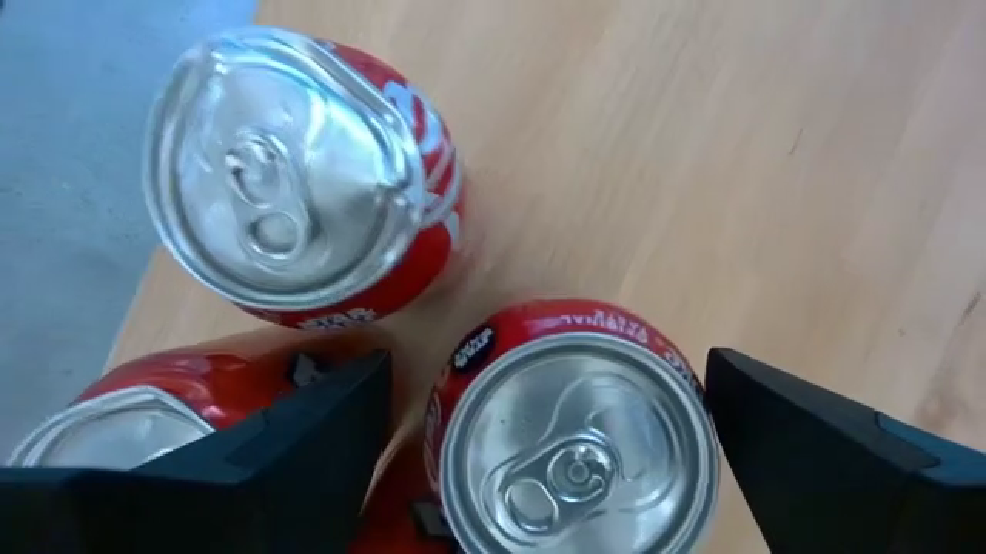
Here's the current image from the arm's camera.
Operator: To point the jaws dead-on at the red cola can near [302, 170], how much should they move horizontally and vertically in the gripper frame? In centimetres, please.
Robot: left: 4.5 cm / up: 4.4 cm
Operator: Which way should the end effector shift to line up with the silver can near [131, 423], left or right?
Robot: left
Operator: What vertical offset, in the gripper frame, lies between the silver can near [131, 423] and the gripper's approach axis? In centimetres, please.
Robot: down: 0.6 cm
